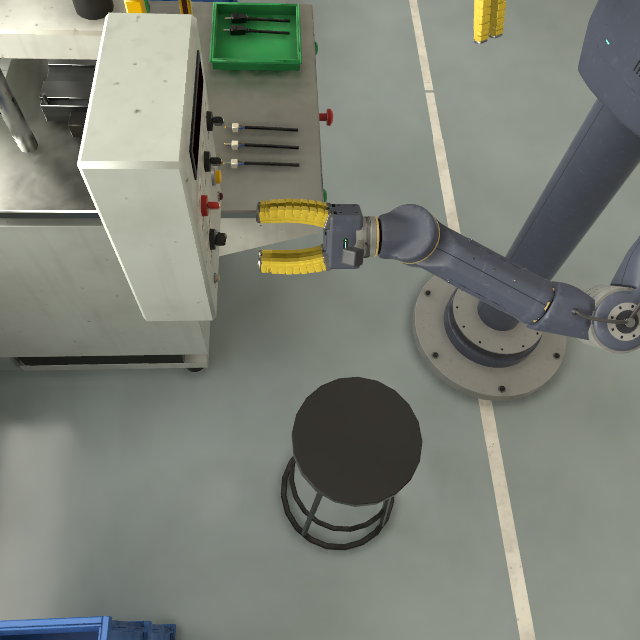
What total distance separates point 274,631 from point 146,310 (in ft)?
3.732

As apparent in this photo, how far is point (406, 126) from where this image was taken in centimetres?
260.4

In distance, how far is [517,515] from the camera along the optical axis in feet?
6.073

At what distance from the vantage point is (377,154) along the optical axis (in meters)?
2.519

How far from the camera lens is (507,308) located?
934 millimetres

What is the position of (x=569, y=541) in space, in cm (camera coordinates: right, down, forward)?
(76.0, 67.5, 182.3)

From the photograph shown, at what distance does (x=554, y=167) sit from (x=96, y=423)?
6.781ft

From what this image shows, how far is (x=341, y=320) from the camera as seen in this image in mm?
2138

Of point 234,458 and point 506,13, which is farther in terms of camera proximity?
point 506,13

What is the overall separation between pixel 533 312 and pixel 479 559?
113.7 cm

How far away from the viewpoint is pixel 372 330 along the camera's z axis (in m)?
2.126

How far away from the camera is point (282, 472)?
1.874 metres

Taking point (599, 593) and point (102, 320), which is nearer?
point (102, 320)

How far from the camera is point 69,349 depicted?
5.704 feet

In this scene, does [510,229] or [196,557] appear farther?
[510,229]

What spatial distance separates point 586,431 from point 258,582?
1163 millimetres

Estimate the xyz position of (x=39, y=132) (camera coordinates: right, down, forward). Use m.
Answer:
(-0.593, -0.396, 1.265)

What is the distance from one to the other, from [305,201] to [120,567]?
1.326m

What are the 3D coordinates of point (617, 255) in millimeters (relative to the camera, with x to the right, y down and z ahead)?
(1163, -252, 2340)

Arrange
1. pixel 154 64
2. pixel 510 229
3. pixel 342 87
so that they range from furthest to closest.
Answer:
1. pixel 342 87
2. pixel 510 229
3. pixel 154 64

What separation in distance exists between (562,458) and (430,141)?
1404 millimetres

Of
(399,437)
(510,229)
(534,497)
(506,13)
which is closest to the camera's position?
(399,437)

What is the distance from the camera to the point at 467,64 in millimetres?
2814
